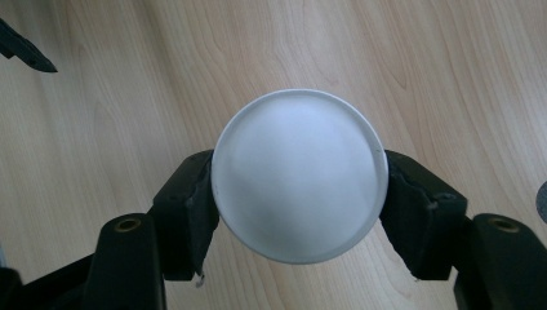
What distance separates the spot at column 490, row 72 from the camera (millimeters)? About 266 millimeters.
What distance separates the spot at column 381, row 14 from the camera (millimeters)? About 271 millimeters.
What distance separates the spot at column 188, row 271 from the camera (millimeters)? About 72 millimeters.
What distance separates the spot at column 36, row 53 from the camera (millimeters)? About 166 millimeters.
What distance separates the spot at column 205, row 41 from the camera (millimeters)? About 272 millimeters.
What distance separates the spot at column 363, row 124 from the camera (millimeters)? About 85 millimeters.
